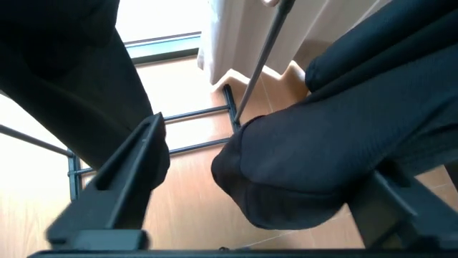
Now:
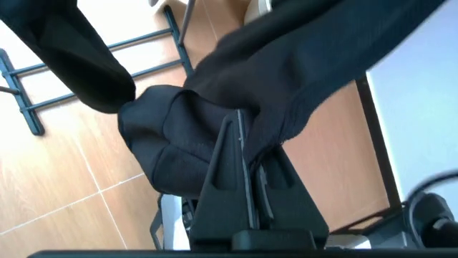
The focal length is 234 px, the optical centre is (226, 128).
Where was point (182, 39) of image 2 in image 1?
[238, 116]
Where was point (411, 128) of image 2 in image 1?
out of view
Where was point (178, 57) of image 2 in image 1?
[231, 134]
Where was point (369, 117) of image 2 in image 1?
out of view
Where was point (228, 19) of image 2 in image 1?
[286, 99]
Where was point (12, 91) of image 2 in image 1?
[67, 154]
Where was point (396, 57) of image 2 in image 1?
out of view
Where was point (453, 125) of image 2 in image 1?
out of view
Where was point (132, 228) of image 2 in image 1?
out of view
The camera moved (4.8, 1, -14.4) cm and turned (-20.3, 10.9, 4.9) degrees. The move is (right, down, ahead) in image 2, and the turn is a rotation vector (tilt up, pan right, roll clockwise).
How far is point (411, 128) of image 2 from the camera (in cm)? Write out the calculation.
Match in image 1: out of view, so can't triangulate
Estimated depth ≈ 124.5 cm
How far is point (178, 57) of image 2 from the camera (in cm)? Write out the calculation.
Match in image 1: (231, 134)
Lens distortion: small
Corrected for the turn = (231, 134) rotated by (20.3, -10.9, -4.9) degrees = (181, 49)
Shift in y = 49 - 57 = -8 px, too small to triangulate
Estimated depth ≈ 116.5 cm
